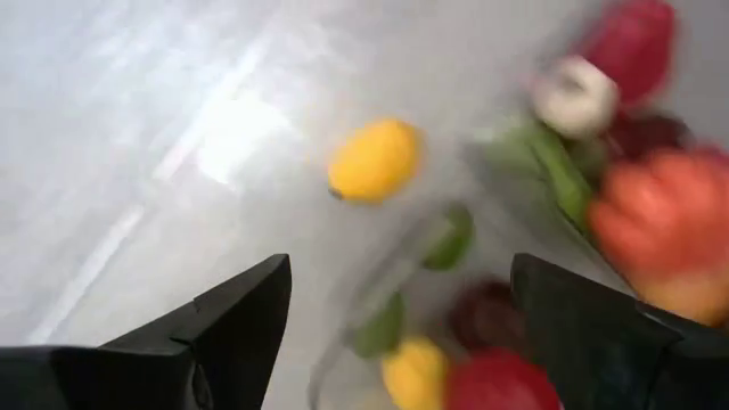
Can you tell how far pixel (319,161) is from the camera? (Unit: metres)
0.28
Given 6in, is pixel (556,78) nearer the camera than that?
Nope
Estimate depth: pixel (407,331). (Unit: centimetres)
30
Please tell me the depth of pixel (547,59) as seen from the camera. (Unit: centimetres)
30
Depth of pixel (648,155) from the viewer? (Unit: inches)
10
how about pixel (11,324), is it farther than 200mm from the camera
Yep
